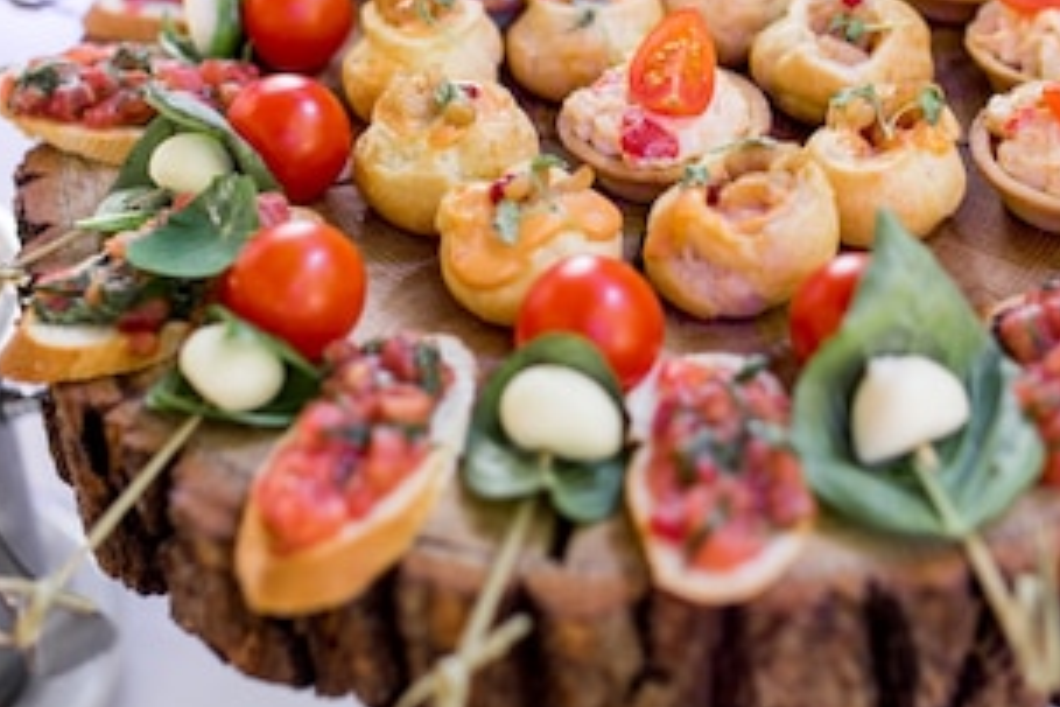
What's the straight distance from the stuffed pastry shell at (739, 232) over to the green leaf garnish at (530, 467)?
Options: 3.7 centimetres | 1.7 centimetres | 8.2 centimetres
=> 8.2 centimetres
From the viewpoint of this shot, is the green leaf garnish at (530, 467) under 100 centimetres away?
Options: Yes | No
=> Yes
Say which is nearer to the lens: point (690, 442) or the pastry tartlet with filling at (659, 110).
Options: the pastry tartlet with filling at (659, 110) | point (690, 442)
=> point (690, 442)
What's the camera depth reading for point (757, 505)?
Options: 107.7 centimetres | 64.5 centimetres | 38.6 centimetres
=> 64.5 centimetres
